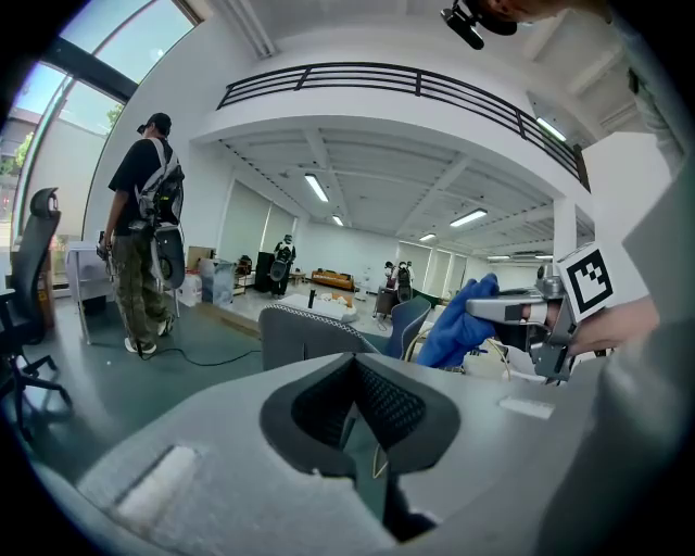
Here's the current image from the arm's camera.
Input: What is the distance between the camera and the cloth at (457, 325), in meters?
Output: 0.20m.
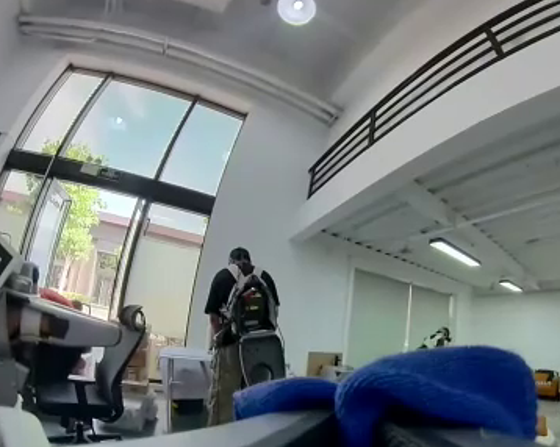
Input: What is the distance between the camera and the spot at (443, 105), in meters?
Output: 1.37m.
